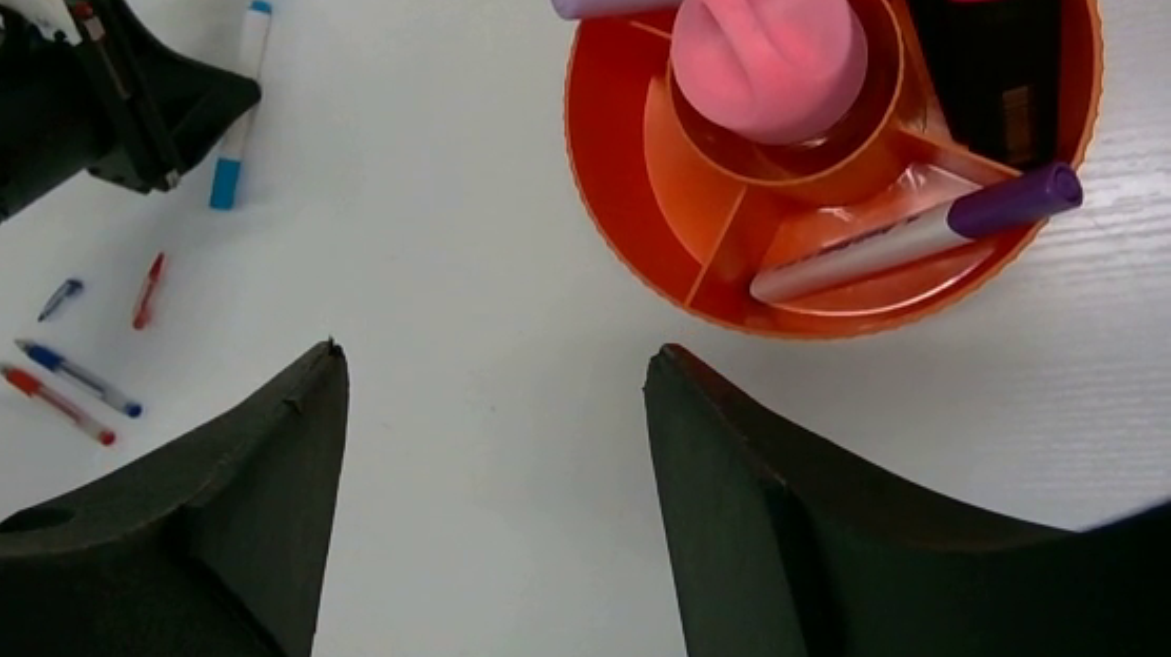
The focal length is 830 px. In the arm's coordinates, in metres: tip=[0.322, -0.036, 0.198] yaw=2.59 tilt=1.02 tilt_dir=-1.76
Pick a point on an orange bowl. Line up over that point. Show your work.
Orange bowl: pixel (613, 198)
Where the gripper would land: (769, 321)
Offset right in the picture ≈ -0.036 m
Offset up in the picture ≈ 0.045 m
Picture right, in the arm's axes = (cos(yaw), sin(yaw)) = (cos(2.59), sin(2.59)) = (-0.852, 0.524)
Picture up, in the arm's axes = (-sin(yaw), cos(yaw)) = (-0.524, -0.852)
Move = offset right × picture right + offset up × picture up = -0.036 × (-0.852, 0.524) + 0.045 × (-0.524, -0.852) = (0.007, -0.057) m
Goal = tip + move = (0.322, -0.036) + (0.007, -0.057) = (0.329, -0.093) m
Distance to move = √(0.007² + (-0.057)²) = 0.057 m
Already lined up (within 0.02 m)? 0.057 ≥ 0.02, so no
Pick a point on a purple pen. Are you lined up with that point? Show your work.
Purple pen: pixel (919, 236)
Where the gripper would land: (769, 321)
Offset right in the picture ≈ 0.061 m
Offset up in the picture ≈ 0.027 m
Picture right, in the arm's axes = (cos(yaw), sin(yaw)) = (cos(2.59), sin(2.59)) = (-0.852, 0.524)
Picture up, in the arm's axes = (-sin(yaw), cos(yaw)) = (-0.524, -0.852)
Move = offset right × picture right + offset up × picture up = 0.061 × (-0.852, 0.524) + 0.027 × (-0.524, -0.852) = (-0.066, 0.009) m
Goal = tip + move = (0.322, -0.036) + (-0.066, 0.009) = (0.256, -0.027) m
Distance to move = √((-0.066)² + 0.009²) = 0.067 m
Lined up (within 0.02 m)? 0.067 ≥ 0.02, so no
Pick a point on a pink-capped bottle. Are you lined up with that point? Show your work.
Pink-capped bottle: pixel (765, 45)
Where the gripper would land: (769, 321)
Offset right in the picture ≈ 0.037 m
Offset up in the picture ≈ 0.066 m
Picture right, in the arm's axes = (cos(yaw), sin(yaw)) = (cos(2.59), sin(2.59)) = (-0.852, 0.524)
Picture up, in the arm's axes = (-sin(yaw), cos(yaw)) = (-0.524, -0.852)
Move = offset right × picture right + offset up × picture up = 0.037 × (-0.852, 0.524) + 0.066 × (-0.524, -0.852) = (-0.066, -0.037) m
Goal = tip + move = (0.322, -0.036) + (-0.066, -0.037) = (0.256, -0.073) m
Distance to move = √((-0.066)² + (-0.037)²) = 0.076 m
Lined up (within 0.02 m)? 0.076 ≥ 0.02, so no
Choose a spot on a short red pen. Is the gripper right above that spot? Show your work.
Short red pen: pixel (146, 289)
Where the gripper would land: (769, 321)
Offset right in the picture ≈ -0.376 m
Offset up in the picture ≈ 0.016 m
Picture right, in the arm's axes = (cos(yaw), sin(yaw)) = (cos(2.59), sin(2.59)) = (-0.852, 0.524)
Picture up, in the arm's axes = (-sin(yaw), cos(yaw)) = (-0.524, -0.852)
Move = offset right × picture right + offset up × picture up = -0.376 × (-0.852, 0.524) + 0.016 × (-0.524, -0.852) = (0.312, -0.211) m
Goal = tip + move = (0.322, -0.036) + (0.312, -0.211) = (0.634, -0.247) m
Distance to move = √(0.312² + (-0.211)²) = 0.377 m
Lined up (within 0.02 m)? 0.377 ≥ 0.02, so no
